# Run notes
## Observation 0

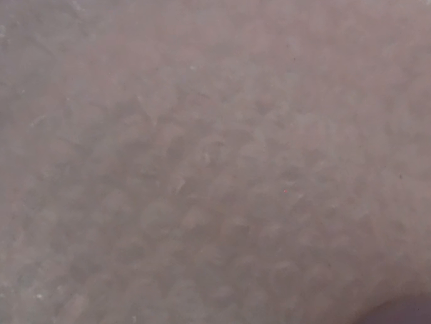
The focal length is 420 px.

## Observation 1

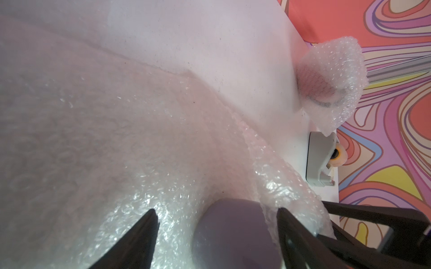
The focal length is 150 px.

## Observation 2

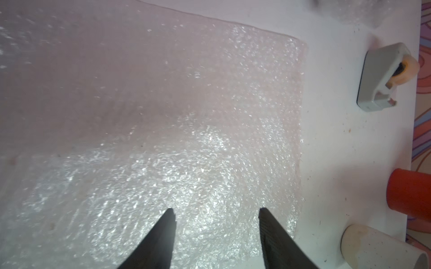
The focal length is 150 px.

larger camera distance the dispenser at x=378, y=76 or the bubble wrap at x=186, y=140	the dispenser
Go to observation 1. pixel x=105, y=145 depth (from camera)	4.1in
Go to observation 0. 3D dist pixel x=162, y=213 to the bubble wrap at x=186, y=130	0.8in
